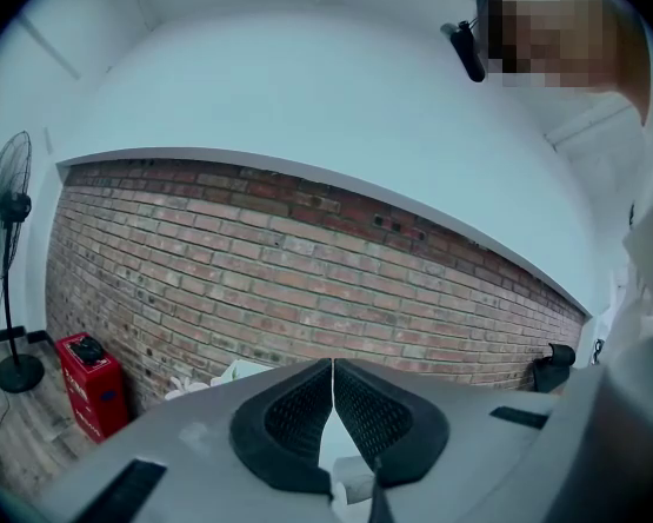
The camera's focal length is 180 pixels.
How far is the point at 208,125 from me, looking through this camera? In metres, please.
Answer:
0.478 m
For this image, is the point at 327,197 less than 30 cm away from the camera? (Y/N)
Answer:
N
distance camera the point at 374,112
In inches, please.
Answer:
21.5 in
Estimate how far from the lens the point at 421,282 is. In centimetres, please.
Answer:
65.9 cm
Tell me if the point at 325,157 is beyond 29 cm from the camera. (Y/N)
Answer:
Y
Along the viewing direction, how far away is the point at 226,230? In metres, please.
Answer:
0.604 m
